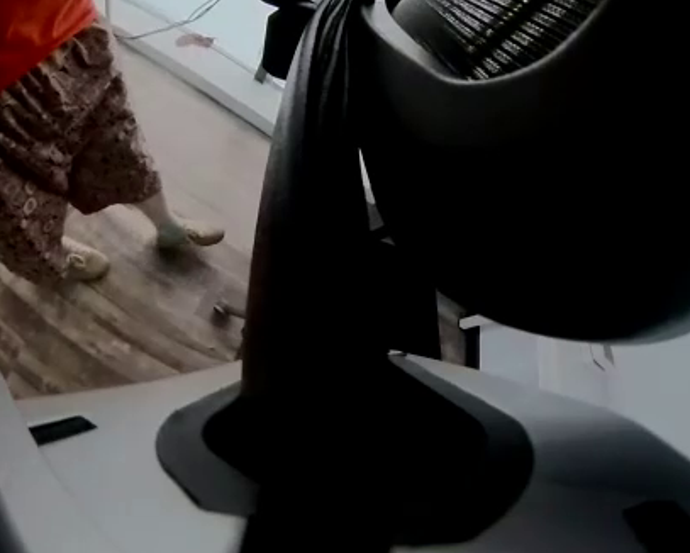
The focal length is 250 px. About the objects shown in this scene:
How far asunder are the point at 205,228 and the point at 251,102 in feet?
2.726

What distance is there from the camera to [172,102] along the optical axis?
0.975m

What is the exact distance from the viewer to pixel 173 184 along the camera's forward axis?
91.4 centimetres

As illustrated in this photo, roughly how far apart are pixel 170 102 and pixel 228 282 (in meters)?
0.999

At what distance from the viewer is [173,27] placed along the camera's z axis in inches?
36.96

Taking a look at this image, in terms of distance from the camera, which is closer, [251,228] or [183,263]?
[183,263]

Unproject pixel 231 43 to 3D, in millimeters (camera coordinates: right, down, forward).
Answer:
(-725, -1384, 1082)

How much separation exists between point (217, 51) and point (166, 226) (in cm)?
124.8

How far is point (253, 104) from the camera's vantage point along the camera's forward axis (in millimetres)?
1178

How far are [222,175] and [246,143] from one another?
0.887 ft

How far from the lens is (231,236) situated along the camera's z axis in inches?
39.63

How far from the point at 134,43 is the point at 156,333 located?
1.583 m

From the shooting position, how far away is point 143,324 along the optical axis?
2.419ft

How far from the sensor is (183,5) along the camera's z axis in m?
0.854

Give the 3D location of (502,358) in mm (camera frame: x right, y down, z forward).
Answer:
(789, 448, 1201)

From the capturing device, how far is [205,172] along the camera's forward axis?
101.3 centimetres

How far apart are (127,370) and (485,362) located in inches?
60.71

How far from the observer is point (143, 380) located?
690 mm

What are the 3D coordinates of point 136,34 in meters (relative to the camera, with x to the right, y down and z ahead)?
(-1.248, -1.302, 0.808)
